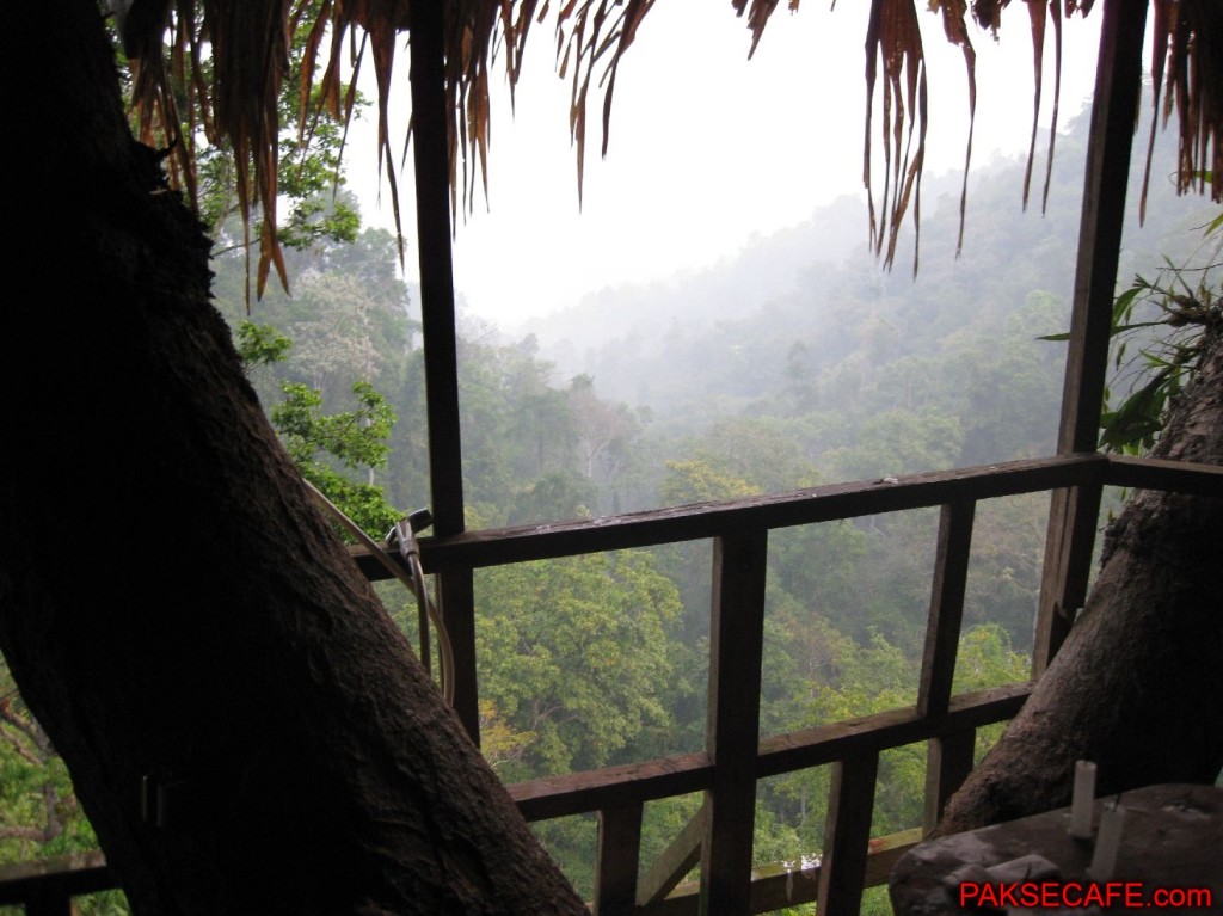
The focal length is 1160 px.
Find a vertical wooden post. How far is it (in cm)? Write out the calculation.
Position in the image: (945, 609)
Edges: (932, 714), (959, 504)
Size in the image = √((959 - 932)² + (714 - 504)²) = 212 px
Actual size ≈ 46.7 cm
Depth = focal length × actual size / size in the image = 1160 × 46.7 / 212 = 255.5 cm
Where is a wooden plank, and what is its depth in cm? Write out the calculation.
Position in the image: (757, 512)
Edges: (424, 557), (1105, 463)
Size in the image = √((1105 - 424)² + (557 - 463)²) = 687 px
Actual size ≈ 139.7 cm
Depth = focal length × actual size / size in the image = 1160 × 139.7 / 687 = 235.9 cm
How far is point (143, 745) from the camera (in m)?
1.674
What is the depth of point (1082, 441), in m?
2.628
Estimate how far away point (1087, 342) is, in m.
2.566
